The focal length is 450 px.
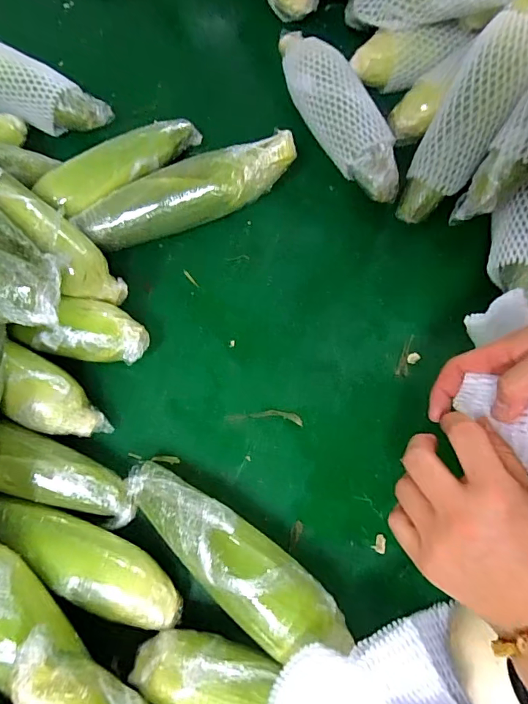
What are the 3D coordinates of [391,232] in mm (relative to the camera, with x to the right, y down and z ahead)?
(149, -142, 543)

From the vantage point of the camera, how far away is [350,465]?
0.46 meters

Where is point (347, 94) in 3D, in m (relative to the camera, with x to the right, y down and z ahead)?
(0.094, -0.294, 0.522)

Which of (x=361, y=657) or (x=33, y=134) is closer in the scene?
(x=361, y=657)

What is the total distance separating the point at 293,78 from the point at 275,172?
0.14m

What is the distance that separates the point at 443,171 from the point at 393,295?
0.471 ft

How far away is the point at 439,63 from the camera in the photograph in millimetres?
571

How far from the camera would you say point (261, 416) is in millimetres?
467

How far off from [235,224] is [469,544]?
1.354 ft

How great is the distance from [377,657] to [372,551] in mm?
104

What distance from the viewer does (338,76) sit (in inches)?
20.80

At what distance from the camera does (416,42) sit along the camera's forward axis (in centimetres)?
56.1

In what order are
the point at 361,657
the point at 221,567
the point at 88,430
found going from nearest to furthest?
1. the point at 361,657
2. the point at 221,567
3. the point at 88,430

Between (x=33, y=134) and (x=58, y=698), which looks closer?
(x=58, y=698)

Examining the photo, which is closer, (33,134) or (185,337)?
(185,337)

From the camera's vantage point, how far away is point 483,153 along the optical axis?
0.49m

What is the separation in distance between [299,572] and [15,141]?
1.902 ft

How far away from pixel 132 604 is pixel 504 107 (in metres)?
0.59

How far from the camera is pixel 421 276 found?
1.733 feet

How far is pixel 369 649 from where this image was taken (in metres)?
0.34

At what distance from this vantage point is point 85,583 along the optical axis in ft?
1.21

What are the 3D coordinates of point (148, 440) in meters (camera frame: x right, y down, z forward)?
(-0.118, 0.090, 0.457)

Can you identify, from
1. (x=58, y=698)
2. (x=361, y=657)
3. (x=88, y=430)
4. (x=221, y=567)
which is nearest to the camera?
(x=58, y=698)
